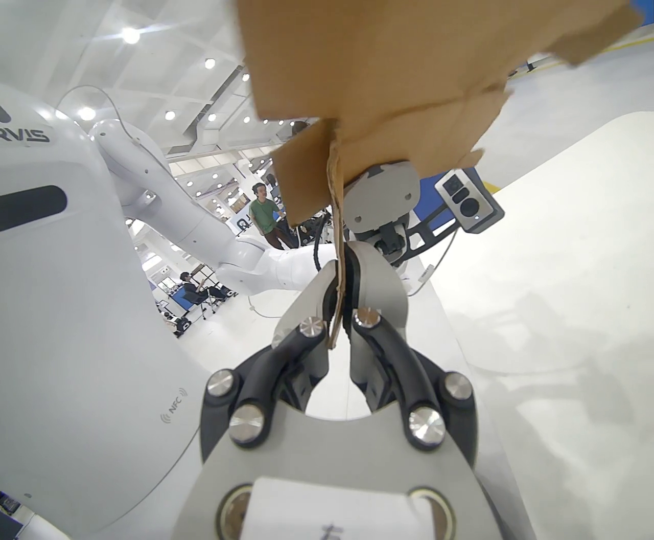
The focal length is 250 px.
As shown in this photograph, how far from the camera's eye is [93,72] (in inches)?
119.40

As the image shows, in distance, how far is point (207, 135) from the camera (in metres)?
5.72

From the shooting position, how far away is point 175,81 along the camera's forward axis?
416.6 centimetres

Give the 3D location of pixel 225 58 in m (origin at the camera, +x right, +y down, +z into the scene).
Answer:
(-1.981, -3.716, 4.418)

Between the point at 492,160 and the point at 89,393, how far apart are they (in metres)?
3.09

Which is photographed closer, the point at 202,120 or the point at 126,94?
the point at 126,94

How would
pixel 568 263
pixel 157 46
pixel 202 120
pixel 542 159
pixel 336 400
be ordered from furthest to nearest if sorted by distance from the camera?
pixel 202 120
pixel 157 46
pixel 542 159
pixel 336 400
pixel 568 263

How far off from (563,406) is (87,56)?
200.56 inches

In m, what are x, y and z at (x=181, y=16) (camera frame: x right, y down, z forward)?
(-2.169, -3.464, 3.247)

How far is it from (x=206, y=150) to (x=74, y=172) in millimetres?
6795

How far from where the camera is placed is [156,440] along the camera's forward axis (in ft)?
0.73

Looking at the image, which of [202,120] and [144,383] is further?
[202,120]

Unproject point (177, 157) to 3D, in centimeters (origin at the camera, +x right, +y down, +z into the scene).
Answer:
(-355.6, -228.5, 550.8)

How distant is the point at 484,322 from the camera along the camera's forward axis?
0.37 meters

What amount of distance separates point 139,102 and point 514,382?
587.5cm

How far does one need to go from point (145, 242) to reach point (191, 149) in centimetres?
244.6

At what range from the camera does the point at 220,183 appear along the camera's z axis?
6.17 meters

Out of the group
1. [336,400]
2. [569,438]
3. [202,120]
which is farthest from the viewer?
[202,120]

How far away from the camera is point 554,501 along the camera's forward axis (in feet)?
0.60

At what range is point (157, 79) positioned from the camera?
387.9 cm

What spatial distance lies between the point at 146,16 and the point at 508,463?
5.05 m

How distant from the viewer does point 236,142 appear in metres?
6.19
